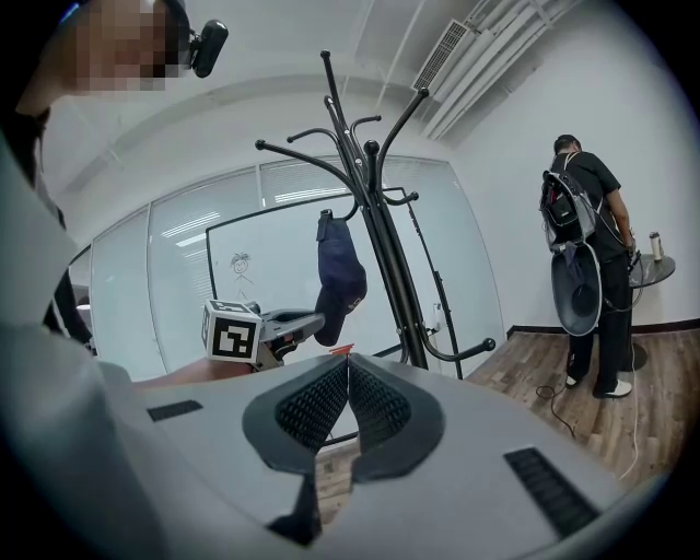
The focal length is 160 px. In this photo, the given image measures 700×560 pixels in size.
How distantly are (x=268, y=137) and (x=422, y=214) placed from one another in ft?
5.358

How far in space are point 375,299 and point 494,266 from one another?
69.15 inches

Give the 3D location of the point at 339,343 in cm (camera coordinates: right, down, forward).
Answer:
(-5.5, 33.3, 77.4)

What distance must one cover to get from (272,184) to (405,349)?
56.64 inches

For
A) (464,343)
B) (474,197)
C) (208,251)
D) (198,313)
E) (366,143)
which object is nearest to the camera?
(366,143)

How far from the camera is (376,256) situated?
11.71 inches

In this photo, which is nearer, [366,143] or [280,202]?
[366,143]

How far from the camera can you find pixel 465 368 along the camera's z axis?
4.068ft

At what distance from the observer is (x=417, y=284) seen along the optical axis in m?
0.883

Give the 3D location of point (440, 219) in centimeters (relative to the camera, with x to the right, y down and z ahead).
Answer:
(90.0, -57.3, 149.9)

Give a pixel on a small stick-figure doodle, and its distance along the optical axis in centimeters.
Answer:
(241, 264), 73.6 centimeters

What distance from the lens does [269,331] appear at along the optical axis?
0.226 metres

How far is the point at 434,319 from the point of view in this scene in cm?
85.6

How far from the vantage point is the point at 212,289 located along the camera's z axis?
68.6 centimetres

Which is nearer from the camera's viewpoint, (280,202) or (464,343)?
(280,202)

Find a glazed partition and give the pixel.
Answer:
[164, 284]

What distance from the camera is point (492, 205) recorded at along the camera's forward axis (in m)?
1.442

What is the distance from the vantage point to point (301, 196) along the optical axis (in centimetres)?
119.9

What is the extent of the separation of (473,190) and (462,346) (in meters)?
1.777
